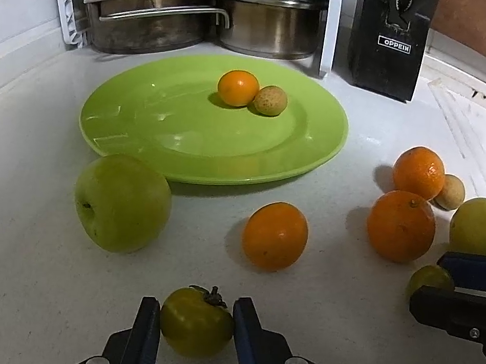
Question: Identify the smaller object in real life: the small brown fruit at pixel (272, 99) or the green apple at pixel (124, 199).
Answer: the small brown fruit

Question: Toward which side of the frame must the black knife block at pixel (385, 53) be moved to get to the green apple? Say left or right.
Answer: left

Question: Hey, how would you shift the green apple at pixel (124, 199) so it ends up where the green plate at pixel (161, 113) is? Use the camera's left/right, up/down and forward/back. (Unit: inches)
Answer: 0.1 inches right, 3.3 inches up and 4.6 inches forward

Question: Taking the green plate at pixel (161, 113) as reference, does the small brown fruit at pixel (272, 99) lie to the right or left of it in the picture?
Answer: right

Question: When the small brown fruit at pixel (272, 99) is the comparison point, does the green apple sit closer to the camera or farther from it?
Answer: closer

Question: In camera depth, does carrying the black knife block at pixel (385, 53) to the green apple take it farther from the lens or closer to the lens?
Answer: closer

